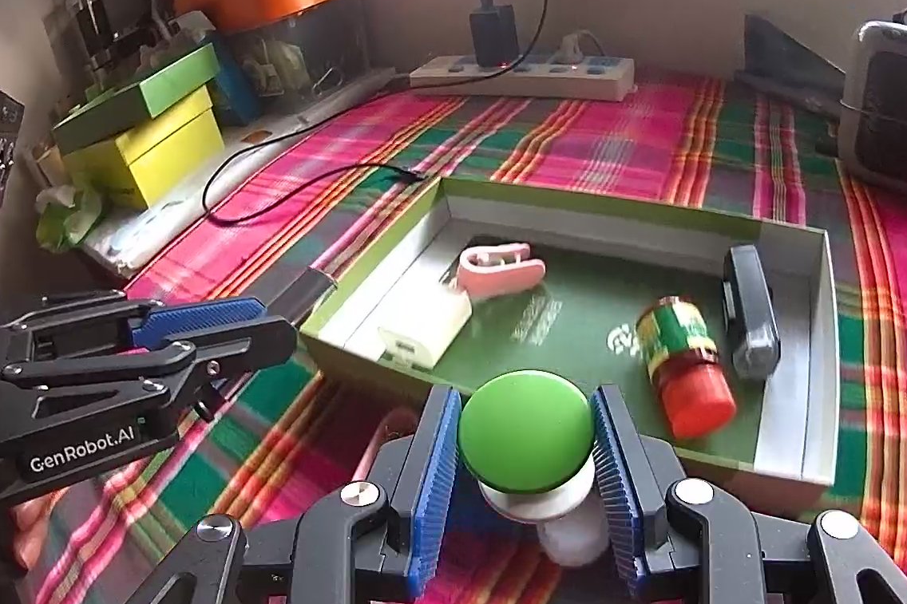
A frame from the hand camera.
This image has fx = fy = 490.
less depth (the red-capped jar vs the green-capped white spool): The green-capped white spool
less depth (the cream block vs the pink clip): The cream block
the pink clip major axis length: 0.05 m
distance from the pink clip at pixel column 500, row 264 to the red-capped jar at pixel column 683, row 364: 0.12 m
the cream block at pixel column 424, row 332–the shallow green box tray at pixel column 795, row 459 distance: 0.18 m
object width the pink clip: 0.03 m
